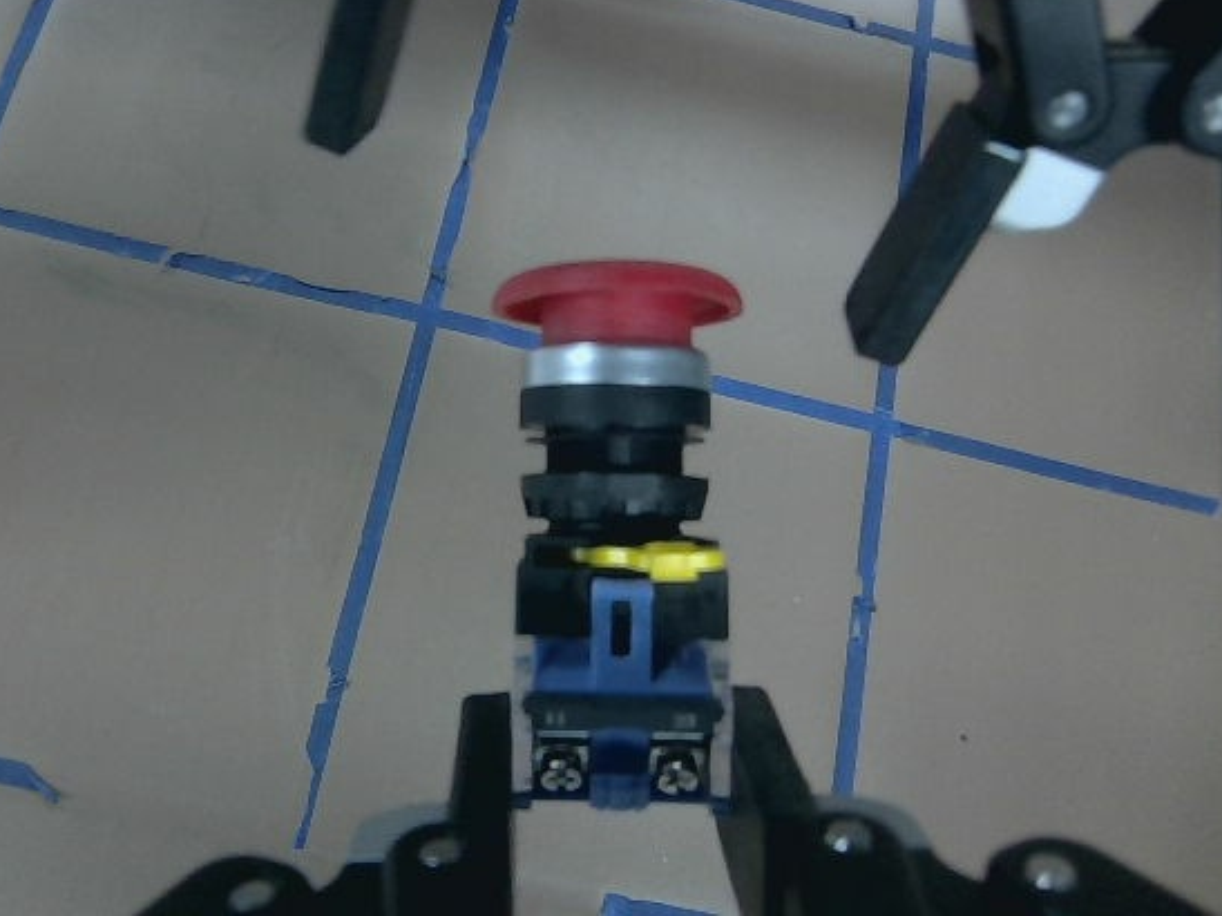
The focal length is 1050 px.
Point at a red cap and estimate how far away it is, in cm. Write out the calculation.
Location: (626, 302)
Edge pixels: (494, 299), (740, 304)
Size in pixels = sqrt((740 - 494)^2 + (304 - 299)^2) = 246 px
Physical size: about 3.7 cm
Distance = focal length * physical size / size in pixels = 1050 * 3.7 / 246 = 15.8 cm
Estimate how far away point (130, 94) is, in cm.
51.3
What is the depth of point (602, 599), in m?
0.140
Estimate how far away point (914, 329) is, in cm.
19.0
